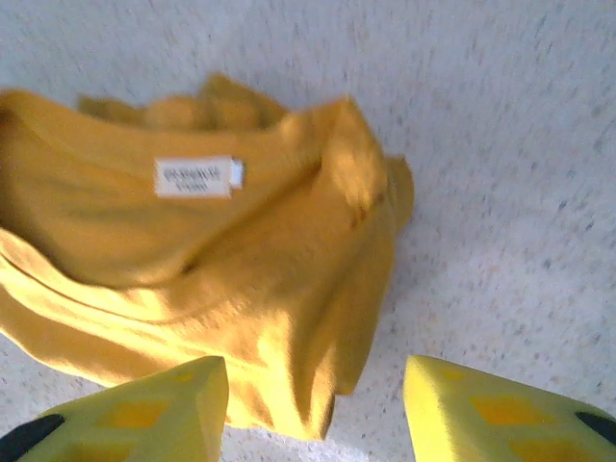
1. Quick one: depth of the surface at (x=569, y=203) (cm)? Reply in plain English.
The surface at (x=569, y=203) appears at a camera distance of 19.4 cm.
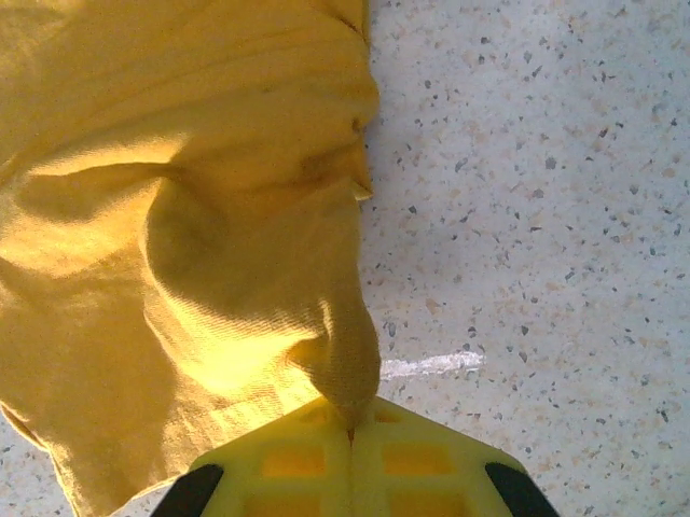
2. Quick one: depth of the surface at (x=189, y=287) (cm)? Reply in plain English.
The surface at (x=189, y=287) appears at a camera distance of 12.8 cm.
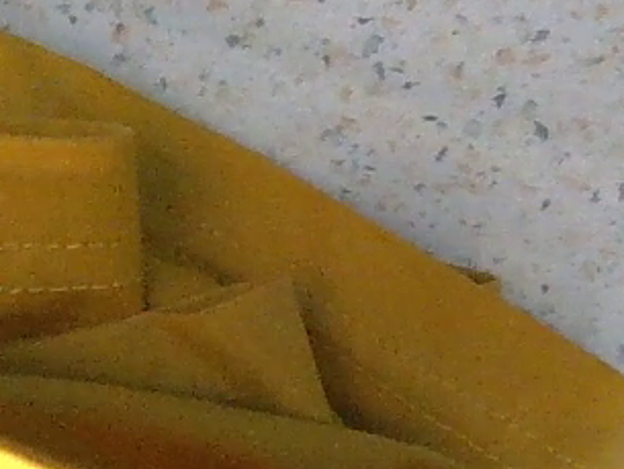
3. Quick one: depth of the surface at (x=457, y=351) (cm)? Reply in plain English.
The surface at (x=457, y=351) appears at a camera distance of 12.7 cm.
